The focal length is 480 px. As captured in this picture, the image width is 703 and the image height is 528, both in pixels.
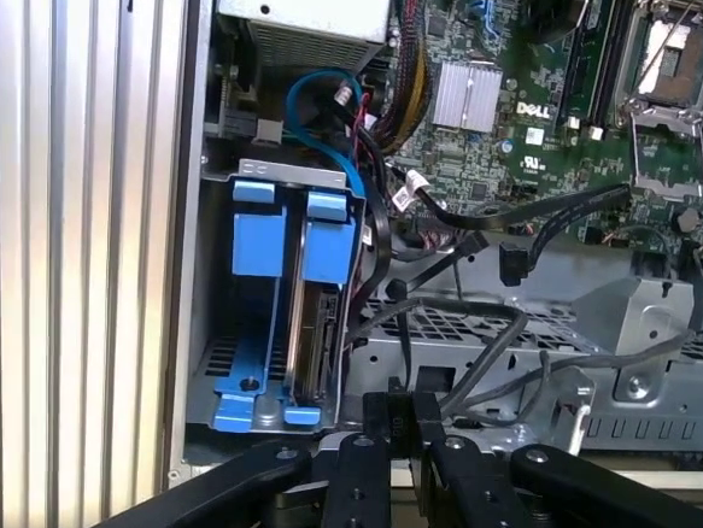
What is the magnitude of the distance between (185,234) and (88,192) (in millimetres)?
192

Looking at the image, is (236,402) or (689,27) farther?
(689,27)

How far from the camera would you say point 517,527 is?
81mm

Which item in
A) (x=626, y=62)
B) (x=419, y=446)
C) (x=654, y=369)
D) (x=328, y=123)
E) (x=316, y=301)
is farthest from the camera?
(x=626, y=62)

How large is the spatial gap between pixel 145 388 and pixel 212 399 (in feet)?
0.55

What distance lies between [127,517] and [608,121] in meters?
0.38

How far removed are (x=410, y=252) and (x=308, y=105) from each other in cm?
13.2

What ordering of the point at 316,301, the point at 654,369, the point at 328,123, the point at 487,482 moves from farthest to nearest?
1. the point at 654,369
2. the point at 328,123
3. the point at 316,301
4. the point at 487,482

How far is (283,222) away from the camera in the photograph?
0.664 ft

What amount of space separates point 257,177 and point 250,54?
0.200 ft

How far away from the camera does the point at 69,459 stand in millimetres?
372

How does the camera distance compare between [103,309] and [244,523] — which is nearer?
[244,523]

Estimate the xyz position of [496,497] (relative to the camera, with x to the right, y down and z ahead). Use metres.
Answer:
(0.028, 0.045, 0.091)

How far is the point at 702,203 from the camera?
0.38 m

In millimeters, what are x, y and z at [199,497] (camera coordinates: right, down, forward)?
(-30, 46, 94)

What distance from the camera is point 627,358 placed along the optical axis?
0.863 feet

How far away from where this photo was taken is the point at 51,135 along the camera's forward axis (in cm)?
32.0

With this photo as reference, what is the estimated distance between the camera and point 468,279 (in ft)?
1.25

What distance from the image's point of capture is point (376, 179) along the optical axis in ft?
0.87

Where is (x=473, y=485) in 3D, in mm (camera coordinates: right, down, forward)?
(25, 45, 96)

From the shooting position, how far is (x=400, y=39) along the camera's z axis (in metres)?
0.25

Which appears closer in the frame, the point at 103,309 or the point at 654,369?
the point at 654,369

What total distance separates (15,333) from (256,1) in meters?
0.31
